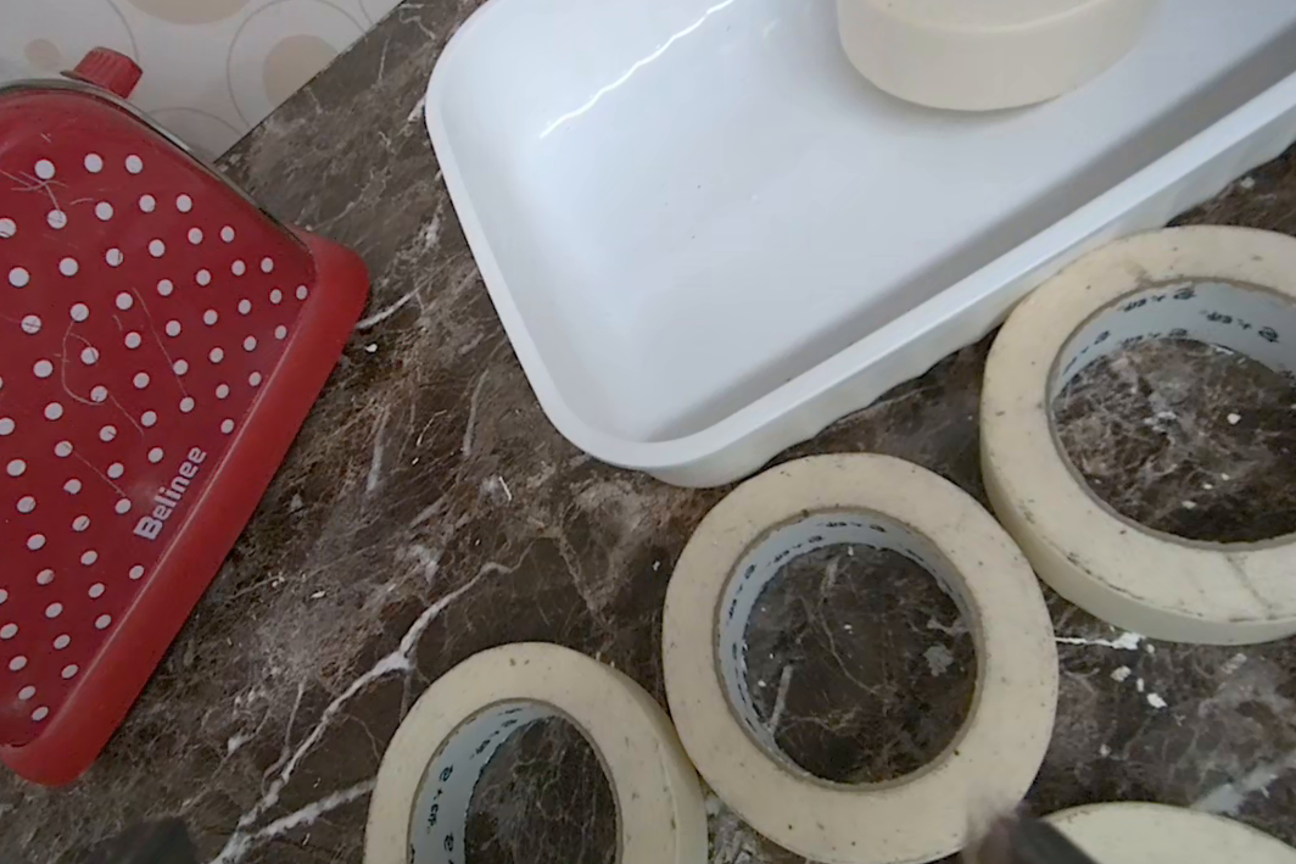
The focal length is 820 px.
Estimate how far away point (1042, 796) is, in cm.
24.8
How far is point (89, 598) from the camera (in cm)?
35.8
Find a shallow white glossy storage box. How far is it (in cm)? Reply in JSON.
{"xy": [744, 237], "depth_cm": 36.2}
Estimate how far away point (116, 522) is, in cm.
35.5
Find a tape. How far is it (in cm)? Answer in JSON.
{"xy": [1256, 293], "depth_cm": 24.6}
